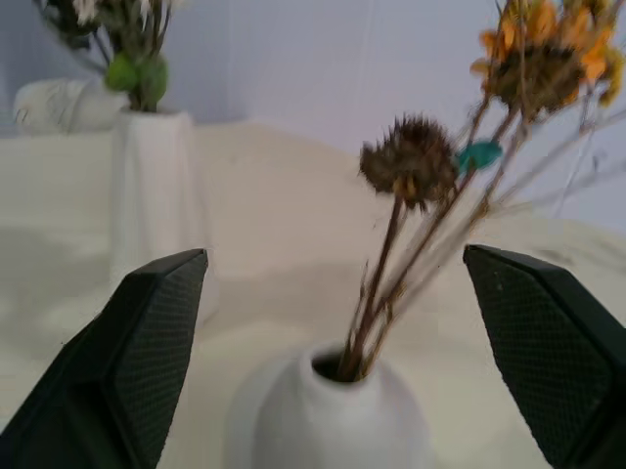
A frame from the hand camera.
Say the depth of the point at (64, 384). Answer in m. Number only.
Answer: 0.057
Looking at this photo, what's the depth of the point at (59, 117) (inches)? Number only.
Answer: 41.6
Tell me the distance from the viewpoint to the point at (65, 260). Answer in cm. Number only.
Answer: 34.3
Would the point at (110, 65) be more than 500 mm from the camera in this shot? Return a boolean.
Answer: False
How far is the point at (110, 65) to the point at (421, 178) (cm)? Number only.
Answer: 16.8
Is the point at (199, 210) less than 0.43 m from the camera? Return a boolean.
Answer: True
